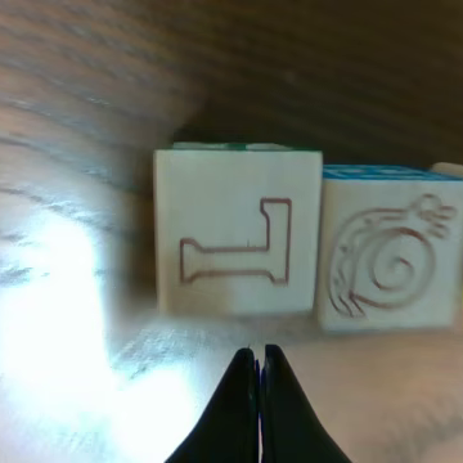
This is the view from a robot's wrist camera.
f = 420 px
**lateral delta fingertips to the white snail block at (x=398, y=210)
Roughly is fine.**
right by 1 inch

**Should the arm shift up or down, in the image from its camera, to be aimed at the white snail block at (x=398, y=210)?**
up

